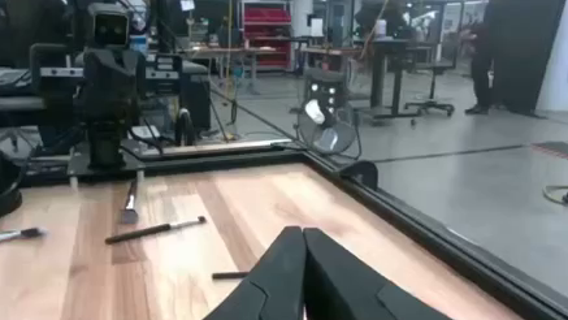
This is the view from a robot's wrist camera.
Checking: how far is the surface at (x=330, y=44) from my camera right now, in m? 5.11 meters
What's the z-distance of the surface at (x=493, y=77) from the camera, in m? 5.13 meters
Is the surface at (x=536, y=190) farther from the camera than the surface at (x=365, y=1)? no
